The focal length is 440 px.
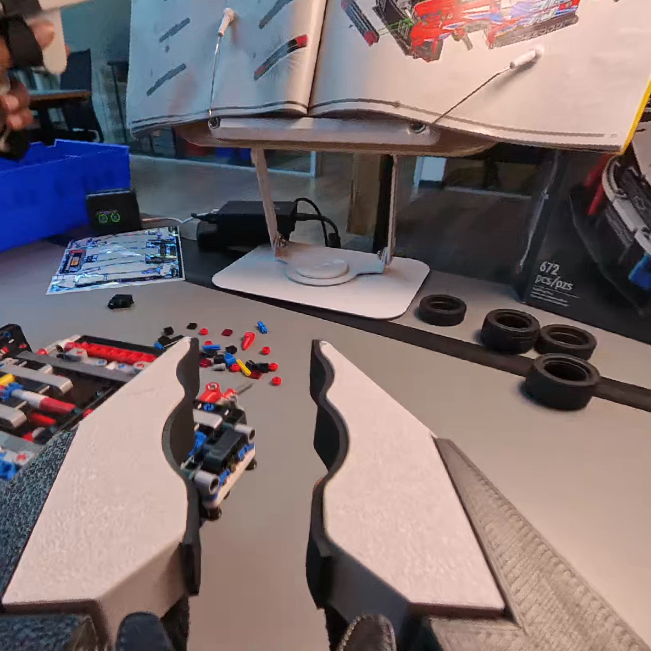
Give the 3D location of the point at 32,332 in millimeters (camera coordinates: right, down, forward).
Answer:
(-294, 9, 403)

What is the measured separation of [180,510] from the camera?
0.228 feet

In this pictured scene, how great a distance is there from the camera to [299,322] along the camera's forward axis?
442mm

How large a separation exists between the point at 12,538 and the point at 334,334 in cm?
37.0

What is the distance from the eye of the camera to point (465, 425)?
0.319 metres

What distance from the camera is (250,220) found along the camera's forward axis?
0.602m

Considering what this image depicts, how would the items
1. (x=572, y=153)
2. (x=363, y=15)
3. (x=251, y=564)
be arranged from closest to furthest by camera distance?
(x=251, y=564)
(x=363, y=15)
(x=572, y=153)

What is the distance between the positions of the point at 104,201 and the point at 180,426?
65.3 centimetres

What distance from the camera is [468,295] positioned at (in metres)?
0.512

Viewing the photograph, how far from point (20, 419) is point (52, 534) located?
0.183 metres

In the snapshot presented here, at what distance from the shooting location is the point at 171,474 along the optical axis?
0.076 meters

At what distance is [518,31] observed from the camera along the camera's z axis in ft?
1.274

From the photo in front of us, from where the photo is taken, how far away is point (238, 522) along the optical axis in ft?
0.761

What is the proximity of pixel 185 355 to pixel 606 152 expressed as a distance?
1.242 feet

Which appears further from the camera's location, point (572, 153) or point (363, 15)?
point (572, 153)

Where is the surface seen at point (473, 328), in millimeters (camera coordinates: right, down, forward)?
(132, 9, 445)
